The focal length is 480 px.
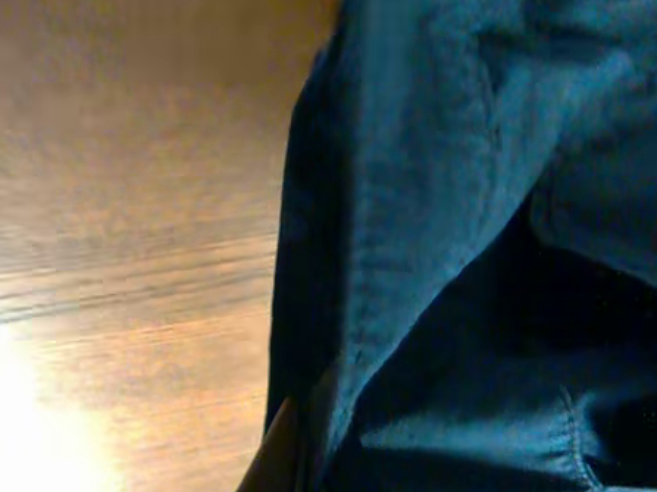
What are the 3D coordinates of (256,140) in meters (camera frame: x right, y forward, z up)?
(-0.029, 0.190, 0.042)

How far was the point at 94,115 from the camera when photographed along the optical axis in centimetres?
16.9

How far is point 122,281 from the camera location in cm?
19.8

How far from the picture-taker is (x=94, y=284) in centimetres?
19.4

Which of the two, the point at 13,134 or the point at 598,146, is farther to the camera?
the point at 598,146

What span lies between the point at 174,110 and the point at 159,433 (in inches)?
6.34

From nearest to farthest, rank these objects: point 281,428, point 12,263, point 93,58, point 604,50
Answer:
point 281,428 → point 93,58 → point 12,263 → point 604,50

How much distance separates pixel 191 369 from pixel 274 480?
0.177 metres

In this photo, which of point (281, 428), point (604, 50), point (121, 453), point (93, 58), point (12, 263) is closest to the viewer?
point (281, 428)

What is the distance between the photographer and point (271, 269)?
0.217 metres

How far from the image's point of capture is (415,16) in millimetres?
184

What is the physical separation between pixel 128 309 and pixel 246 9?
0.130 metres

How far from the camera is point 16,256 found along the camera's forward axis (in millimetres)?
180

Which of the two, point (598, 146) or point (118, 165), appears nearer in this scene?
point (118, 165)

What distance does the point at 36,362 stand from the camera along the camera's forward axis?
0.659 ft

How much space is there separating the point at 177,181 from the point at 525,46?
0.153 meters

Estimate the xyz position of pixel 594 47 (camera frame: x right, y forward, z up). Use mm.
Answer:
(115, 209, 86)

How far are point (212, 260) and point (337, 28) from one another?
0.349ft

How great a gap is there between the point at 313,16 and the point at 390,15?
2.9 centimetres

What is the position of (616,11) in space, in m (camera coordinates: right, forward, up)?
(0.122, 0.204, 0.099)

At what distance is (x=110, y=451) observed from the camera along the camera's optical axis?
233 millimetres

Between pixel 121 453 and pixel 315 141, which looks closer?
pixel 315 141

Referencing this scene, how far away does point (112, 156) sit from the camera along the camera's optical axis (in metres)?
0.176
